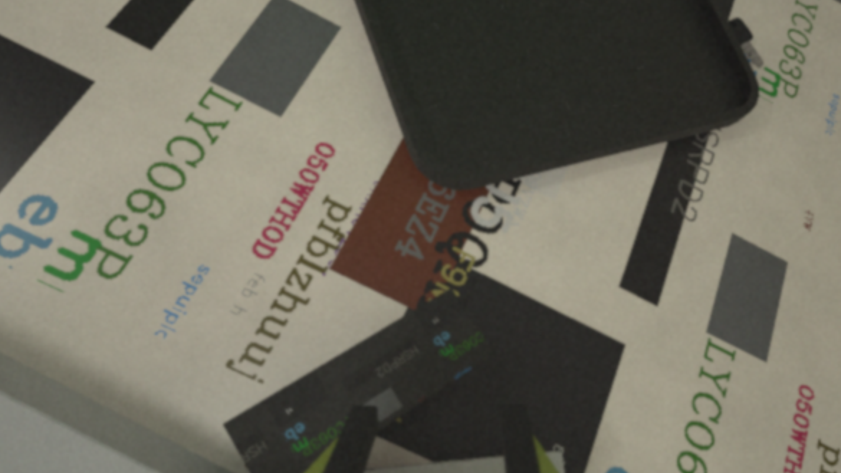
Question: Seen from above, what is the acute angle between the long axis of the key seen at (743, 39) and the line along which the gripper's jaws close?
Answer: 60°.

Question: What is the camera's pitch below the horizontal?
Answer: 68°.

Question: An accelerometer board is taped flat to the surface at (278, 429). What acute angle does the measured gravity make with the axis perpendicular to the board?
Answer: 0°.

